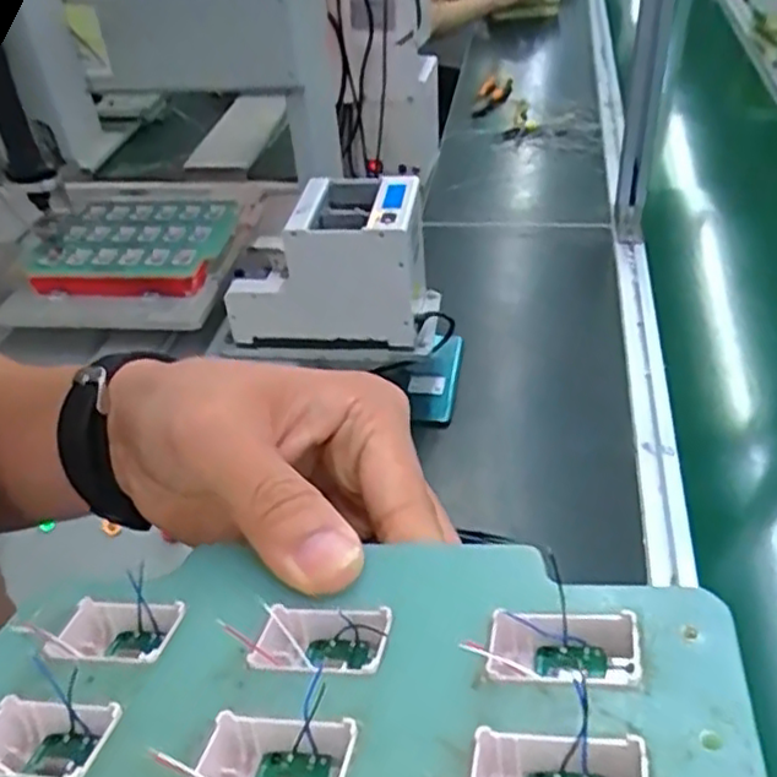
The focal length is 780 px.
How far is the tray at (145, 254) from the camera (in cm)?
92.8
